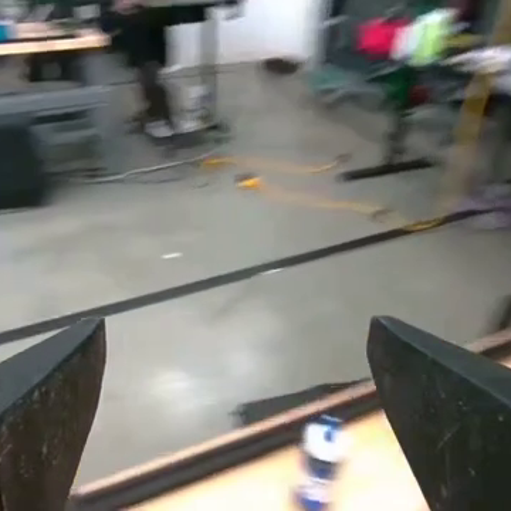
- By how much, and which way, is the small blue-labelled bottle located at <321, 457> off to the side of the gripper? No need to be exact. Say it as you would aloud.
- nine centimetres right
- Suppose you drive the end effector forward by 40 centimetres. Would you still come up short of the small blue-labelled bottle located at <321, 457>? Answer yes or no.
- no
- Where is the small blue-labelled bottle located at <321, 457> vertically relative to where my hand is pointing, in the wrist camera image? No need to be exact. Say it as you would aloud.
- twenty-three centimetres down
